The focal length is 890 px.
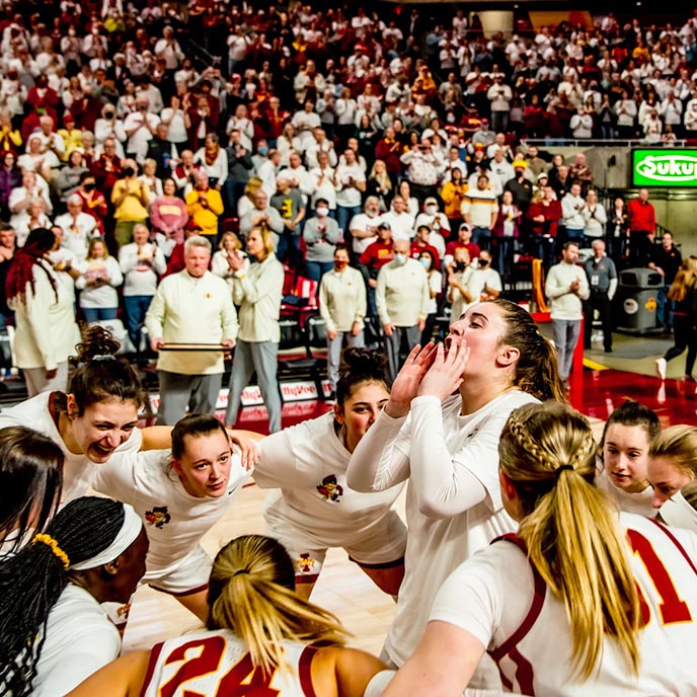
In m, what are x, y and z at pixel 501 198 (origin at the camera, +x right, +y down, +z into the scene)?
(2.42, -2.37, 14.02)

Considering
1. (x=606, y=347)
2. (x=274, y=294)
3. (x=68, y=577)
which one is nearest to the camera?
(x=68, y=577)

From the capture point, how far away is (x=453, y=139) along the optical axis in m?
15.7

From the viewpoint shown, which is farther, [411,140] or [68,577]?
[411,140]

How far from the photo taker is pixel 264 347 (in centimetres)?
800

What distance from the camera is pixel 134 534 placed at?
2.32 m

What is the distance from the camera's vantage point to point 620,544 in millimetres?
1743

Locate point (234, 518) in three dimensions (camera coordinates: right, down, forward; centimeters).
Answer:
(-76, 114, 596)

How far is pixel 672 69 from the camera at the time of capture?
20.6m

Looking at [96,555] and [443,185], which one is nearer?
[96,555]

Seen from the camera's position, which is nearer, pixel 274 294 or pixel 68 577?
pixel 68 577

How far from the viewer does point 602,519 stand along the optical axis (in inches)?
69.5

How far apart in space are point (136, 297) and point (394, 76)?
34.8 ft

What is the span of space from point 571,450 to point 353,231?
1019 cm

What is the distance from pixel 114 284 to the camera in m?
9.17

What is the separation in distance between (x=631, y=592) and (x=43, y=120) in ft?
36.8

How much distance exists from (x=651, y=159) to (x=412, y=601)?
17.4m

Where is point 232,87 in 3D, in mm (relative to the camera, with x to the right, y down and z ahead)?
(-1990, -4475, 15273)

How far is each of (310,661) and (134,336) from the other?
8.18 m

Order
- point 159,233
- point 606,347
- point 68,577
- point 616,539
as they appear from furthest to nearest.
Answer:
point 606,347 > point 159,233 > point 68,577 > point 616,539

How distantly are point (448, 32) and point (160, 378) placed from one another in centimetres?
1760

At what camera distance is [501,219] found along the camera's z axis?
45.1 feet

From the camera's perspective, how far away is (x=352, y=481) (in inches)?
106
